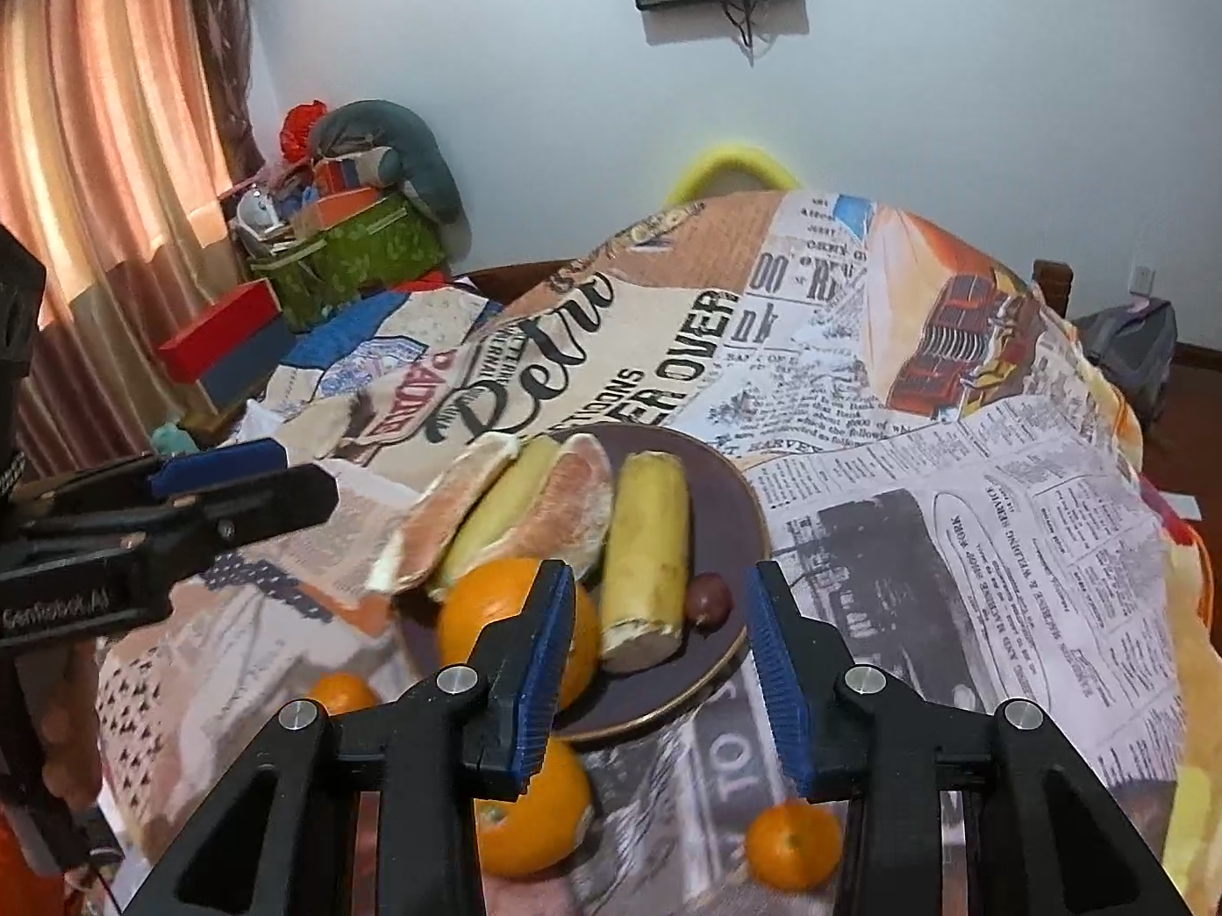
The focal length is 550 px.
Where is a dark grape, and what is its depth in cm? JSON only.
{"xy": [709, 598], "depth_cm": 22.6}
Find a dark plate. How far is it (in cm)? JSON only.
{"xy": [725, 497], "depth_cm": 27.2}
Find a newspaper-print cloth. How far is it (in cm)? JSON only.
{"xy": [979, 533], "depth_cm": 24.5}
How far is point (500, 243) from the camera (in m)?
1.642
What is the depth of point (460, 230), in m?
1.640
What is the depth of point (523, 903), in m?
0.143
